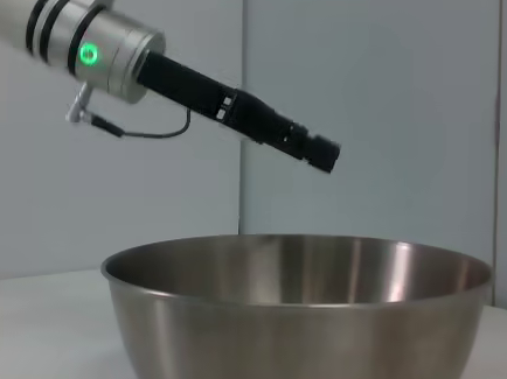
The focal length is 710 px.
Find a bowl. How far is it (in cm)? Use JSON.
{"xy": [279, 344], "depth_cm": 31.9}
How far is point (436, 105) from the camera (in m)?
0.76
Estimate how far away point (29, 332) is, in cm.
60.4
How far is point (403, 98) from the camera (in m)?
0.80
